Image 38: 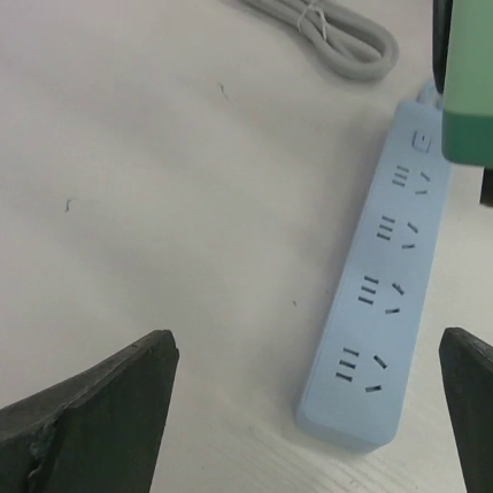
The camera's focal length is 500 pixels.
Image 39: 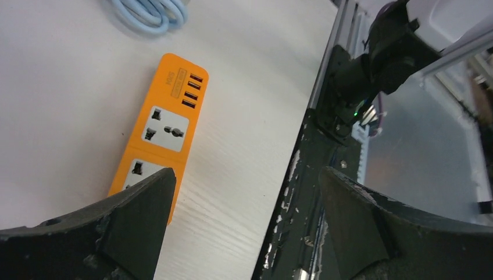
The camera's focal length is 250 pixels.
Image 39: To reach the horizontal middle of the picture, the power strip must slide right.
